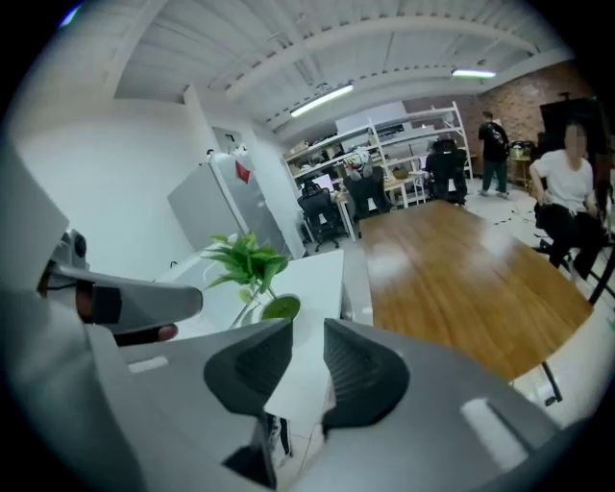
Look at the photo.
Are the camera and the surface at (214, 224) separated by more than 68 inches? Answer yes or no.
No
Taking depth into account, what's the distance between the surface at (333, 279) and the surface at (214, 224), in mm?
I'd say 829 millimeters.
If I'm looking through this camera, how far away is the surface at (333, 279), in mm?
Close to 487 millimeters.
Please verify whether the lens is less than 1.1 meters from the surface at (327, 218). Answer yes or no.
No
